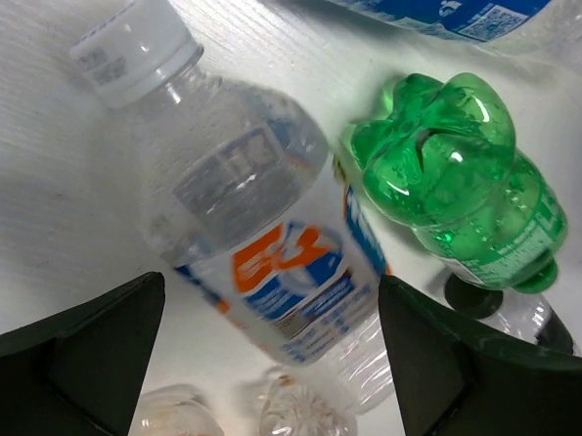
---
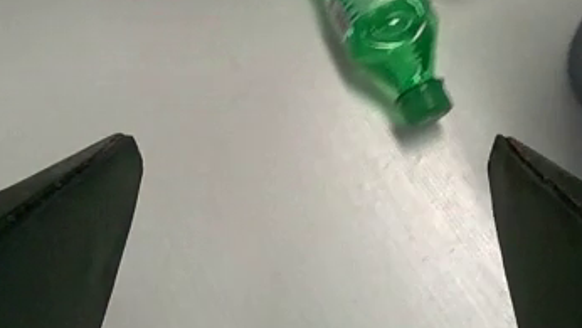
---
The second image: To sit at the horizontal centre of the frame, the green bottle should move left.
